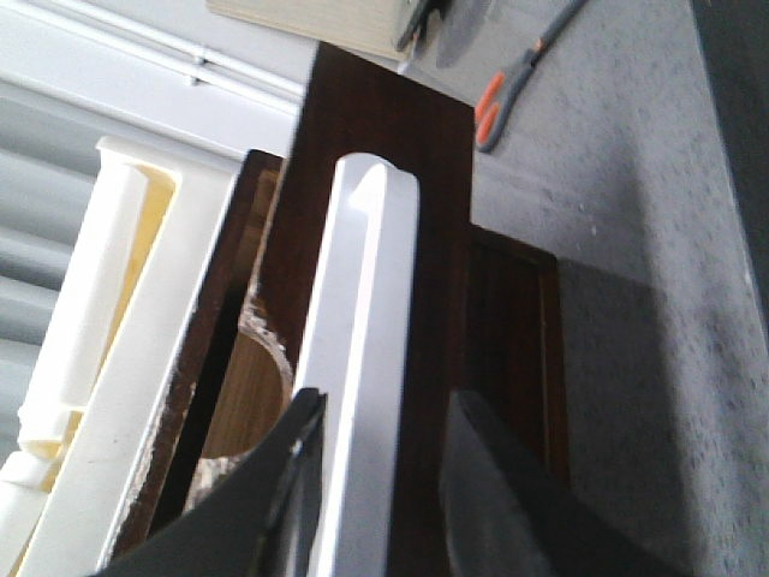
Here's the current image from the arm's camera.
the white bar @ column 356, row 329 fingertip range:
0.052 metres
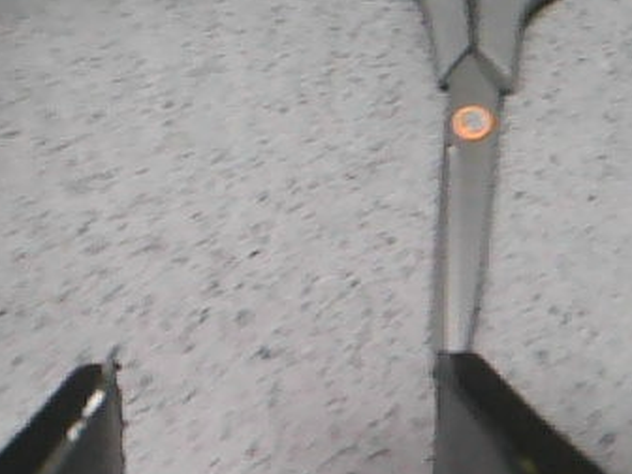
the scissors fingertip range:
0.207 metres
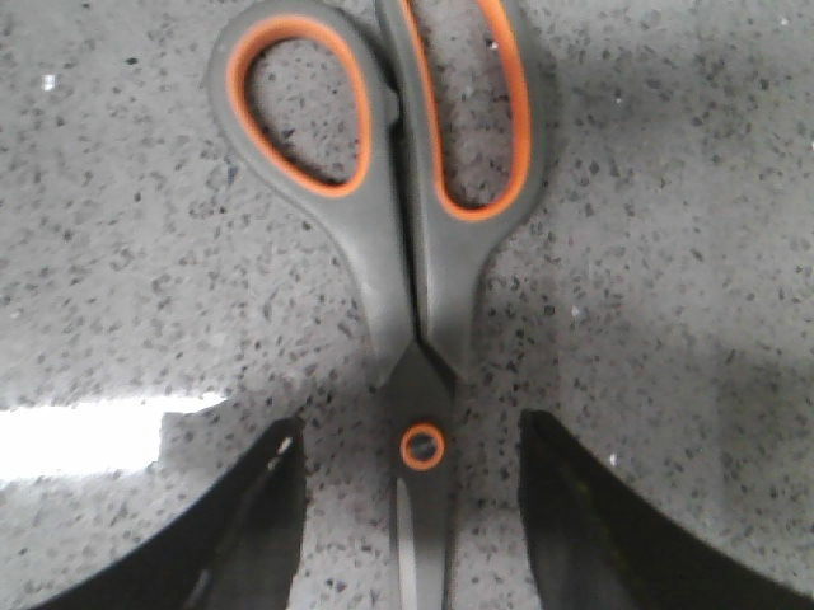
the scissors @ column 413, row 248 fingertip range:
0.057 metres
